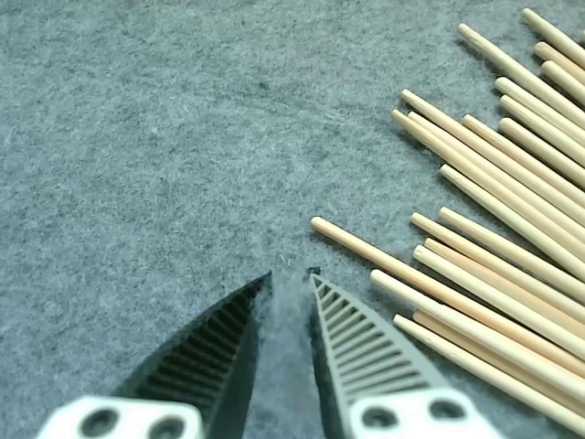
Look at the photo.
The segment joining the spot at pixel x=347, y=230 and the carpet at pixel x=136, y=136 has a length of 122 millimetres.
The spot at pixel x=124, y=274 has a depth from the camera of 186 millimetres.
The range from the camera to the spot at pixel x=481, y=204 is 166 millimetres.
